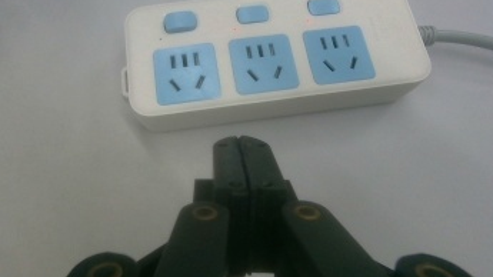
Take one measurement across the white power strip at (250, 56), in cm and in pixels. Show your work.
Actual size ≈ 16.8 cm
Edge pixels: (123, 72), (418, 35)
Apparent size = √((418 − 123)² + (72 − 35)²) = 297 px
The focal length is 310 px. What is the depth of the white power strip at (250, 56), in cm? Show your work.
Distance = focal length × actual size / apparent size = 310 × 16.8 / 297 = 17.5 cm
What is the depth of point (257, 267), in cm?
8.1
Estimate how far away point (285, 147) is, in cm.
18.9
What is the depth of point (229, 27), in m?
0.177
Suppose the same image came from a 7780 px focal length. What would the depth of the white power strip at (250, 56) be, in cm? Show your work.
Distance = focal length × actual size / apparent size = 7780 × 16.8 / 297 = 440.1 cm
